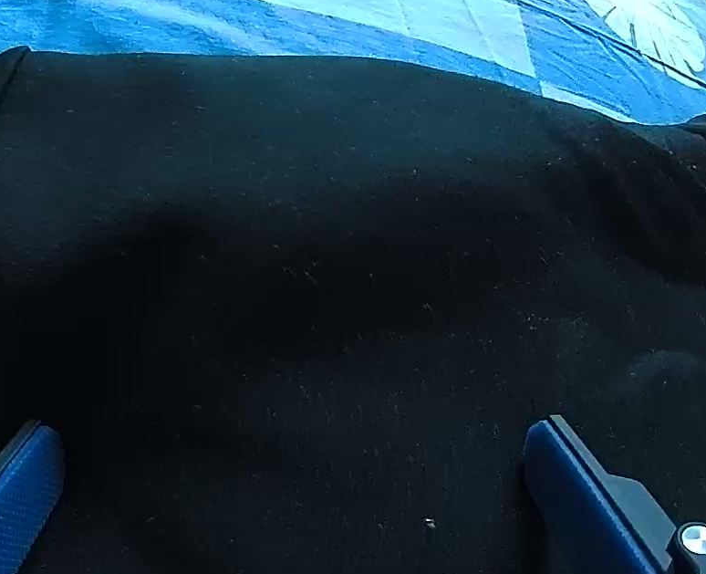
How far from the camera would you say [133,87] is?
0.13 m

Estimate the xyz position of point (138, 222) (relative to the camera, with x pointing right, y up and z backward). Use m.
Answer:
(-0.043, 0.013, -0.108)

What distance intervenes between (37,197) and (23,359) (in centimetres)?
3.5

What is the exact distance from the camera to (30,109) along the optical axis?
11.7cm

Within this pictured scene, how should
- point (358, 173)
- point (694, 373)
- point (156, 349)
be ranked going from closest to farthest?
point (156, 349) → point (358, 173) → point (694, 373)

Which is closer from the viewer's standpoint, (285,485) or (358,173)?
(285,485)

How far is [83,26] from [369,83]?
0.11 metres

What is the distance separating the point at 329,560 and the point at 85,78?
0.419 ft

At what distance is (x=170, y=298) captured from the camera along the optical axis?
0.11 m

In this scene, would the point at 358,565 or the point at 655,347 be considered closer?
the point at 358,565

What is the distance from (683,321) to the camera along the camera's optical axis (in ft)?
0.51

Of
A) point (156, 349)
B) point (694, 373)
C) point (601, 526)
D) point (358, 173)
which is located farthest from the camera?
point (694, 373)

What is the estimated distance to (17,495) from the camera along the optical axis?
81mm

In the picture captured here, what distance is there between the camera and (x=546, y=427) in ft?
0.36

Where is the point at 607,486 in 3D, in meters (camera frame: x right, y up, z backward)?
(0.045, -0.035, -0.087)

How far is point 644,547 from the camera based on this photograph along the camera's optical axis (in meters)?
0.07

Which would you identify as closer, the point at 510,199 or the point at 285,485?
the point at 285,485

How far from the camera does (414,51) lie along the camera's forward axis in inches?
8.05

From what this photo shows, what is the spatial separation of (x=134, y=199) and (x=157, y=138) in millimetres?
20

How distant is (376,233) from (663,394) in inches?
3.72

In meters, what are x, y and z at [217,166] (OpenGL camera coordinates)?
(-0.030, 0.027, -0.120)

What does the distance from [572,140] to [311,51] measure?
96mm

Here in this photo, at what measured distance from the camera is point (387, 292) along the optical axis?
12.0 centimetres
